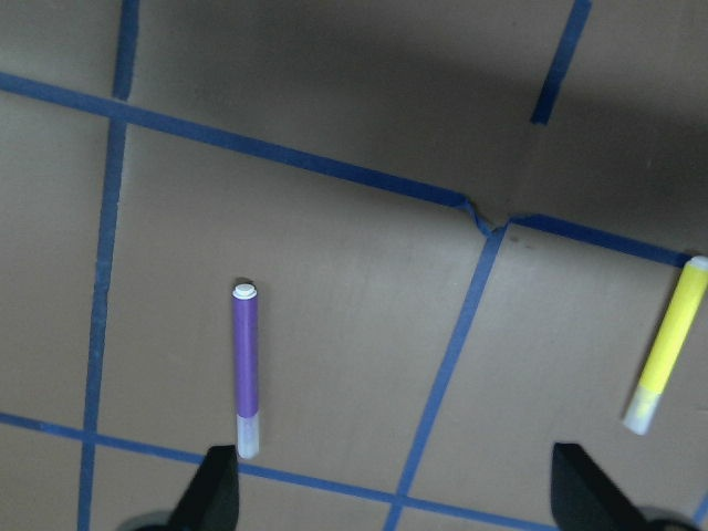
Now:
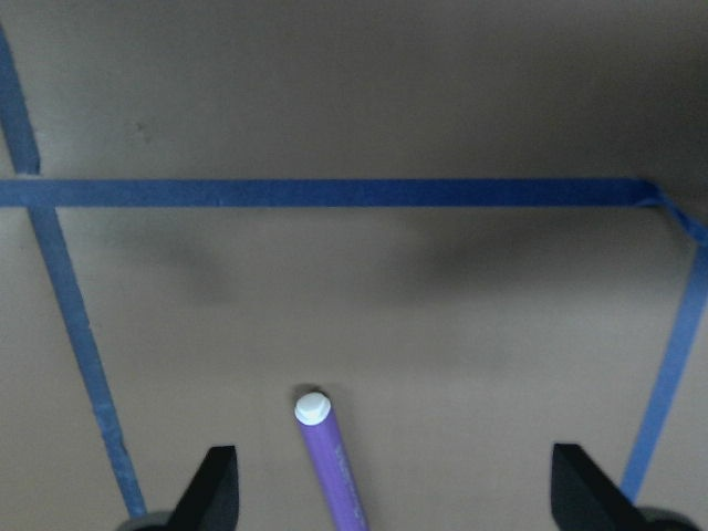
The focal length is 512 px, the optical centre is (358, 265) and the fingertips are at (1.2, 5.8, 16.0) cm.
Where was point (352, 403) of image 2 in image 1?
[270, 299]
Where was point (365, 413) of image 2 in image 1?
[277, 307]
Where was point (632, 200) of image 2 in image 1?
[453, 204]
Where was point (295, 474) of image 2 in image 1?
[219, 344]
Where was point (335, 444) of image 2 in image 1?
[253, 321]
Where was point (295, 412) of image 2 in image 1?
[233, 291]
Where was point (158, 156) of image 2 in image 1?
[201, 109]
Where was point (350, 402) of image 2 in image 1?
[268, 298]
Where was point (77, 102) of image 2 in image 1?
[165, 67]
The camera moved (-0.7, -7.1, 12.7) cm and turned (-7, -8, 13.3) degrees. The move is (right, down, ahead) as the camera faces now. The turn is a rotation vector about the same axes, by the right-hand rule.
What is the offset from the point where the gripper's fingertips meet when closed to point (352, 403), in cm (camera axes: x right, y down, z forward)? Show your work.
Same point in image 1: (270, 299)
Lens distortion: small
Corrected for the turn = (270, 299) rotated by (7, 8, -13.3) degrees = (345, 248)
Shift in y = 248 − 403 = -155 px
Pixels from centre = 248 − 265 = -17 px
Depth = (focal length × move down − pixels from centre × move ahead) ÷ shift = (512 × (-7.1) − (-17) × 12.7) ÷ (-155) = (-3635.2 − (-215.9)) ÷ (-155) = -3419.3 ÷ (-155) = 22.1 cm
Right of the camera = (x − centre x) × depth ÷ focal length = (352 − 358) × 22.1 ÷ 512 = -0.3 cm
Down from the camera = (y − centre y) × depth ÷ focal length = (403 − 265) × 22.1 ÷ 512 = 6.0 cm
From the fingertips = (right, down, depth) − fingertips = (-0.3, 6.0, 22.1) − (1.2, 5.8, 16.0) = (-1.5, 0.2, 6.1) cm
Between the fingers? no
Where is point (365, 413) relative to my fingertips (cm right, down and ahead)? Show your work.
Same point in image 1: (277, 307)
Lens distortion: small
Corrected for the turn = (277, 307) rotated by (7, 8, -13.3) degrees = (353, 254)
Shift in y = 254 − 413 = -159 px
Pixels from centre = 254 − 265 = -11 px
Depth = (focal length × move down − pixels from centre × move ahead) ÷ shift = (512 × (-7.1) − (-11) × 12.7) ÷ (-159) = (-3635.2 − (-139.7)) ÷ (-159) = -3495.5 ÷ (-159) = 22.0 cm
Right of the camera = (x − centre x) × depth ÷ focal length = (365 − 358) × 22.0 ÷ 512 = 0.3 cm
Down from the camera = (y − centre y) × depth ÷ focal length = (413 − 265) × 22.0 ÷ 512 = 6.4 cm
From the fingertips = (right, down, depth) − fingertips = (0.3, 6.4, 22.0) − (1.2, 5.8, 16.0) = (-0.9, 0.6, 6.0) cm
Between the fingers? no
